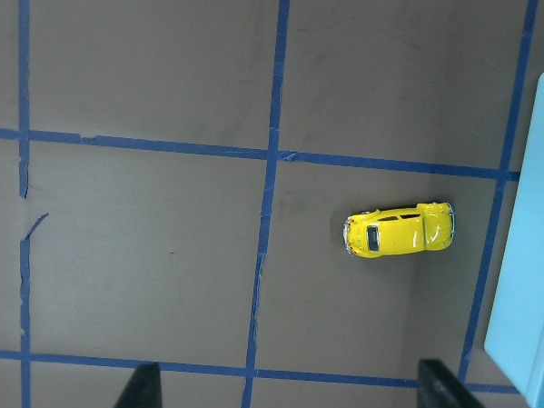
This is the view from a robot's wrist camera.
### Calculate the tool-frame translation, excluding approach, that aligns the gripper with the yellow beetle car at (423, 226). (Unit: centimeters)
15.2 to the right, then 2.6 up

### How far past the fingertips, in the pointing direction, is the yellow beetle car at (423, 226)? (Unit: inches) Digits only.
10.0

